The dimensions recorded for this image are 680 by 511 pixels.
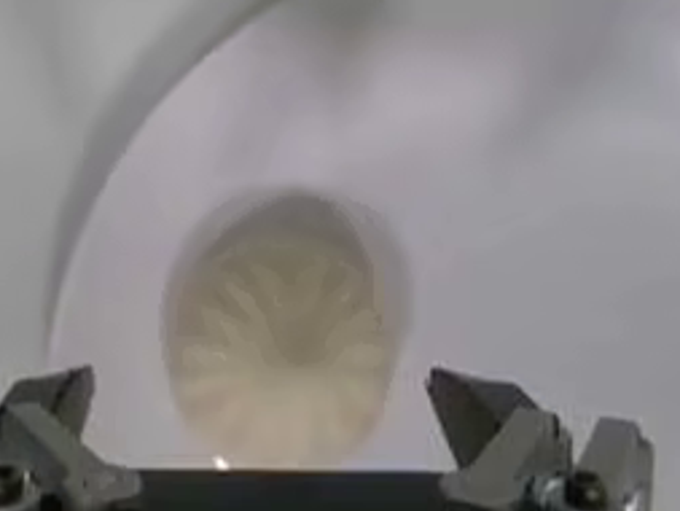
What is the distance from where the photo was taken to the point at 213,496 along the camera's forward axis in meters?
0.159

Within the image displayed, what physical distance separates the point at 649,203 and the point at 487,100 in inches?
2.87

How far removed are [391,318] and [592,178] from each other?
3.62 inches

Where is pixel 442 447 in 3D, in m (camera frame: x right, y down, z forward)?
(0.036, 0.070, 0.341)

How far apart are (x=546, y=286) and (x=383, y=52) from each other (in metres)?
0.107

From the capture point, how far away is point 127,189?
29.3 centimetres

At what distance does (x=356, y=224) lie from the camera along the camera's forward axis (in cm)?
32.6

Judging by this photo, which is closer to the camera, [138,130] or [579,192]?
[138,130]

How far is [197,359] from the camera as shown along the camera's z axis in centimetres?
31.6

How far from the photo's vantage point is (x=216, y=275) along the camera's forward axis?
31.4 centimetres

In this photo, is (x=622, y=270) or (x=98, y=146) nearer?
(x=98, y=146)

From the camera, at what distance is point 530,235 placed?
34.1 cm

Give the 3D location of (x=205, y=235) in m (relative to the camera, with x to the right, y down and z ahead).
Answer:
(-0.048, -0.007, 0.310)

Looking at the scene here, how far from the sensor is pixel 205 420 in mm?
320

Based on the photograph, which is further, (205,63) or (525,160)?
(525,160)

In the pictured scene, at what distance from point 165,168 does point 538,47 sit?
0.144 metres

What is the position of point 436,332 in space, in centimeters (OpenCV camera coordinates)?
(3.4, 2.8, 33.7)

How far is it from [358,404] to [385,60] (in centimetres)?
12.6

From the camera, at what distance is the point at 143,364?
0.309 meters

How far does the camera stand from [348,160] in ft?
1.058

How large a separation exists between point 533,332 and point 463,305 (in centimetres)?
2.9
